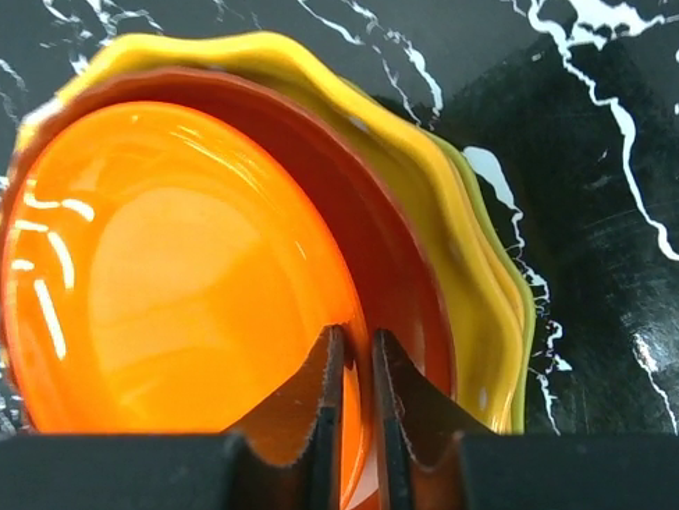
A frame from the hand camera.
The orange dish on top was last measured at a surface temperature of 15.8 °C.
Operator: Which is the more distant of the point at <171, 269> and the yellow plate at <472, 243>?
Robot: the point at <171, 269>
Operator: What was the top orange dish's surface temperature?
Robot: 15.8 °C
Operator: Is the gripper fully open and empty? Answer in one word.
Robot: No
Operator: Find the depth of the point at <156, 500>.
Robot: 3.1 centimetres
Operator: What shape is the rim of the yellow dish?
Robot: The yellow dish has a wavy, scalloped rim.
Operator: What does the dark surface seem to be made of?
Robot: Black marble or a marble-look material
